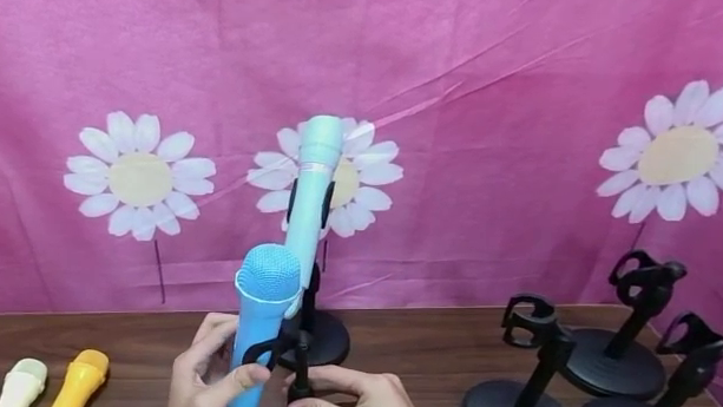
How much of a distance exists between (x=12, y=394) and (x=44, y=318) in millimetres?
187

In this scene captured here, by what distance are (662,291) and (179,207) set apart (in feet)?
1.768

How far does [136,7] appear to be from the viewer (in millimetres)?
546

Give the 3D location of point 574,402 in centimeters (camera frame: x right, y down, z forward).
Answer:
(23.4, 25.2, 68.8)

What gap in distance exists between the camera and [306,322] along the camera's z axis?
2.283ft

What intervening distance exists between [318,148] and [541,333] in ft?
0.927

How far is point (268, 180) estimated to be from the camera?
68.7 centimetres

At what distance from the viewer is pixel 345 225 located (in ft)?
2.399

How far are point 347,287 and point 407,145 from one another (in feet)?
0.763

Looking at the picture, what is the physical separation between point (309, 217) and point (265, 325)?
0.536 feet

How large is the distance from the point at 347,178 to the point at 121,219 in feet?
0.949

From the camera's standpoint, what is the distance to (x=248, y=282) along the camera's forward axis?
0.388 metres

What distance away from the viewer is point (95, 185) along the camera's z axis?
0.615m

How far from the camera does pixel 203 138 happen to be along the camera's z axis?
632 millimetres

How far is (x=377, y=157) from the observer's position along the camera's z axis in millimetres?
690

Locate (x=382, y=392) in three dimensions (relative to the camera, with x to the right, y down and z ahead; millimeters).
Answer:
(19, 175, 464)

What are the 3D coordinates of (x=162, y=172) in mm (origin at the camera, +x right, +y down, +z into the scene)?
(-236, -45, 638)

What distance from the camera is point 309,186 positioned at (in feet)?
1.859
